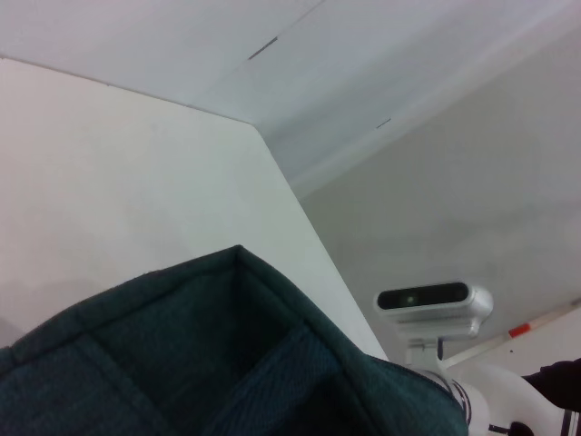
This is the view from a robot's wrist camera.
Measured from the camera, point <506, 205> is 4.8 feet away.
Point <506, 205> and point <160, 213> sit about 3.8 feet from each other.
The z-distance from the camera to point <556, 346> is 5.1 feet.
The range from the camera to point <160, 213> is 1.7 feet.
